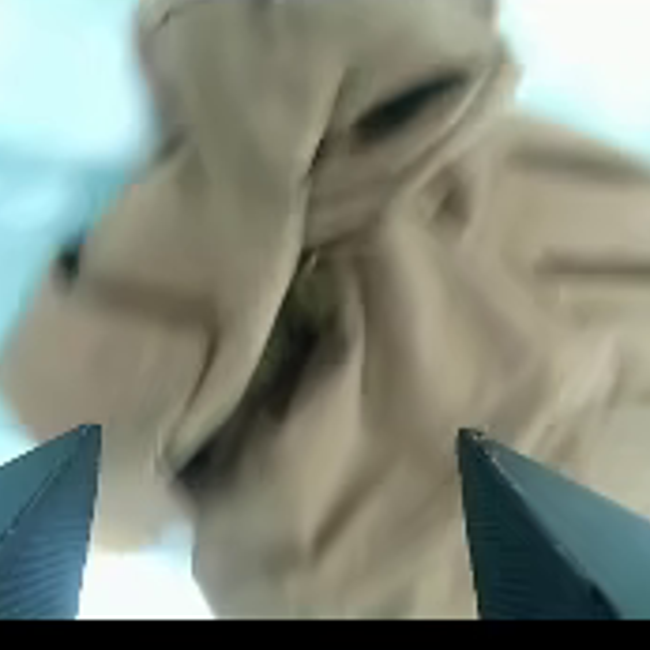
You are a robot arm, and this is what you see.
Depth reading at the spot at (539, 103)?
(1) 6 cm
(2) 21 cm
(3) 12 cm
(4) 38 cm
(4) 38 cm
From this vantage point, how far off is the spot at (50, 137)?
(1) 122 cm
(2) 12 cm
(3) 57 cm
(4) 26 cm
(4) 26 cm
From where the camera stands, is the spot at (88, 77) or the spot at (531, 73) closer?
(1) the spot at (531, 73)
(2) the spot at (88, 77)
(2) the spot at (88, 77)
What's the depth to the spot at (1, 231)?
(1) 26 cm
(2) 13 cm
(1) 26 cm
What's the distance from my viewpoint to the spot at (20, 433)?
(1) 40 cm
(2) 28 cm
(2) 28 cm
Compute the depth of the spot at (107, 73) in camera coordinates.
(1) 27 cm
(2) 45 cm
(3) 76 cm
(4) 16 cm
(1) 27 cm
